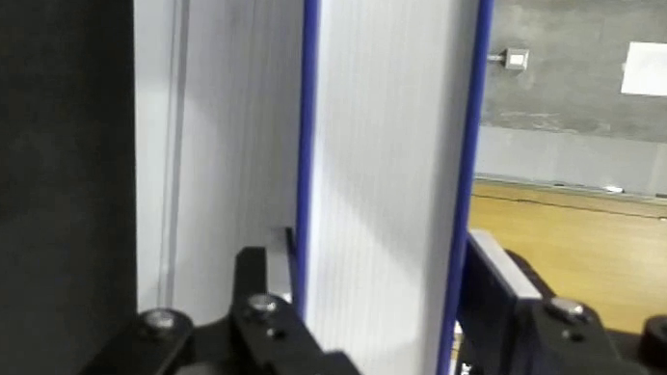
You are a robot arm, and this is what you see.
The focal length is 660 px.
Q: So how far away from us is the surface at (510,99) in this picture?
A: The depth is 121 in.
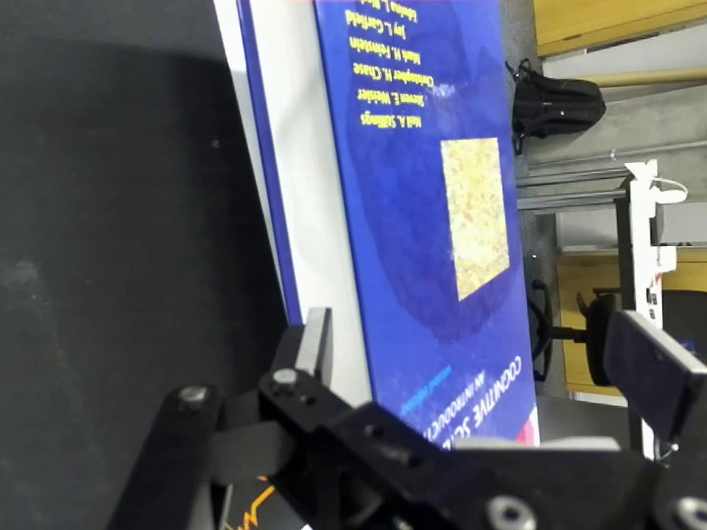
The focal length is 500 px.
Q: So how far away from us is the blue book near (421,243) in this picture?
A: The depth is 8 in.
